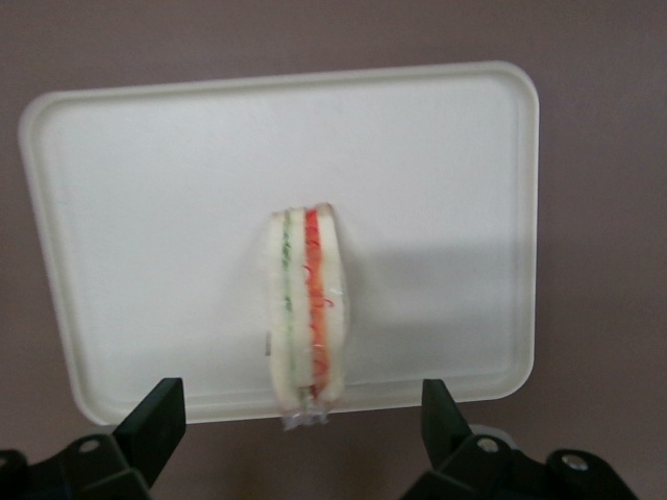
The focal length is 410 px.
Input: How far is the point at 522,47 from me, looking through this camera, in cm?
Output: Approx. 29.5 cm.
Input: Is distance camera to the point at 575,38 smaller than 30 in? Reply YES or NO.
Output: YES.
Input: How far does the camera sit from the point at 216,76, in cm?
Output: Approx. 29.5 cm.
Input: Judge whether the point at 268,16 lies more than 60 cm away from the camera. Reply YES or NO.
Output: NO.
